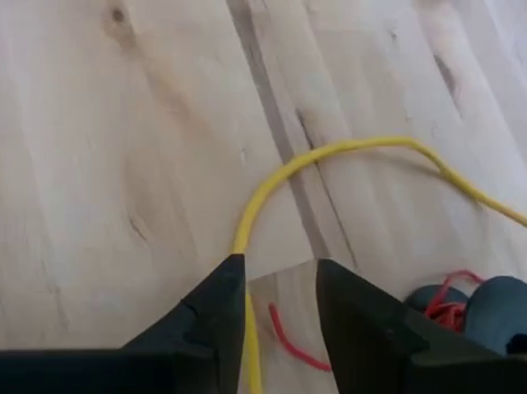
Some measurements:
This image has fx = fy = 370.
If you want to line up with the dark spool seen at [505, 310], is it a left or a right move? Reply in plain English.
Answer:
Pretty sure it's right.
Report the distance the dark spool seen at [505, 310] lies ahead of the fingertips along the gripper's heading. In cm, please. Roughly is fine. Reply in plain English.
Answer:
Something like 2cm.
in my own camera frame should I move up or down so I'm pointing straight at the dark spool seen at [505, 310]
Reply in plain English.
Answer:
Move the hand down.
